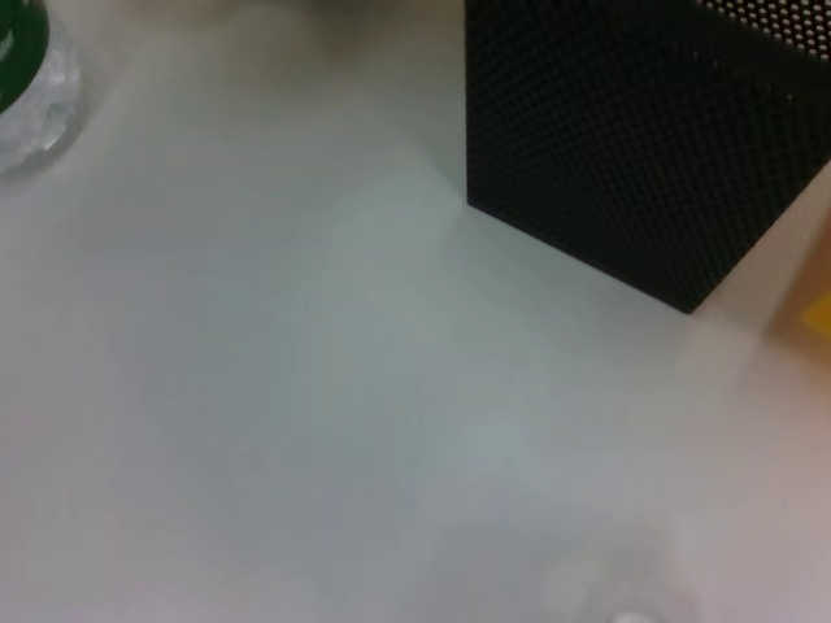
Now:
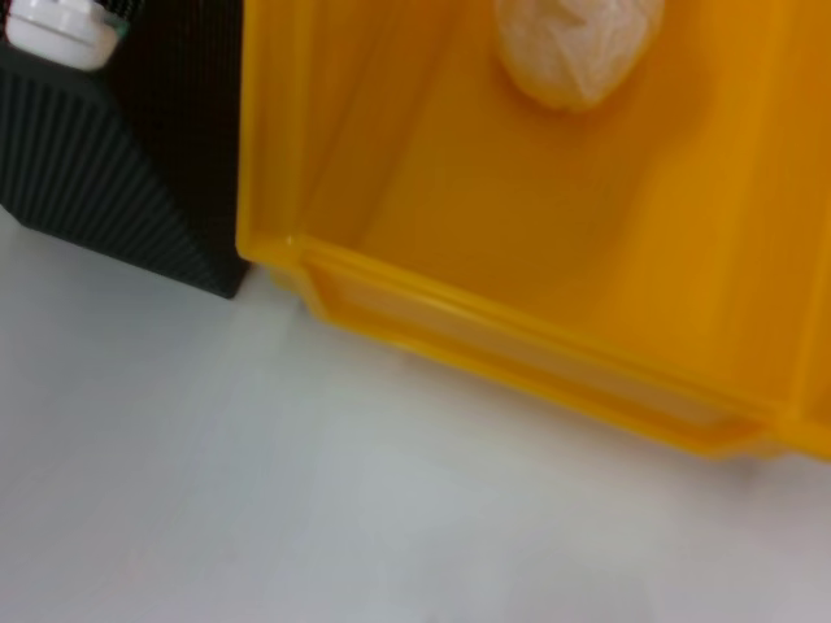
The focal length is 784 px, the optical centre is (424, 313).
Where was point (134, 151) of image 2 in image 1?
[799, 161]
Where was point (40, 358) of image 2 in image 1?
[486, 347]
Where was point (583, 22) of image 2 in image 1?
out of view
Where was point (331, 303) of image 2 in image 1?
out of view
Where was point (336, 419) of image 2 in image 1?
[809, 470]
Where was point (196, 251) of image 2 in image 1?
[721, 265]
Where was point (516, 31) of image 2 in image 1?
out of view
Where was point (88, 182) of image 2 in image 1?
[657, 180]
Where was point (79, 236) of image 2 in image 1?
[545, 224]
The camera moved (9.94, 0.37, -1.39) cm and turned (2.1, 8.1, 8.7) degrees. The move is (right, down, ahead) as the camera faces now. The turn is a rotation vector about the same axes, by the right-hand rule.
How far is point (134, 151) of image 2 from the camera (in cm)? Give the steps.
In image 1: (799, 161)
Lens distortion: small
Corrected for the turn = (799, 161) rotated by (-2.1, -8.1, -8.7) degrees = (646, 154)
Disparity in x = 646 − 134 = 512 px
Pixels from centre = 646 − 424 = 222 px
Depth = (focal length × move right − pixels from centre × move ahead) ÷ disparity = (784 × 9.94 − 222 × (-1.39)) ÷ 512 = (7792.96 − (-308.58)) ÷ 512 = 8101.54 ÷ 512 = 15.8 cm
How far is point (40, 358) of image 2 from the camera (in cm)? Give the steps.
In image 1: (486, 347)
Lens distortion: small
Corrected for the turn = (486, 347) rotated by (-2.1, -8.1, -8.7) degrees = (382, 374)
Disparity in x = 382 − 40 = 342 px
Pixels from centre = 382 − 424 = -42 px
Depth = (focal length × move right − pixels from centre × move ahead) ÷ disparity = (784 × 9.94 − (-42) × (-1.39)) ÷ 342 = (7792.96 − 58.38) ÷ 342 = 7734.58 ÷ 342 = 22.6 cm
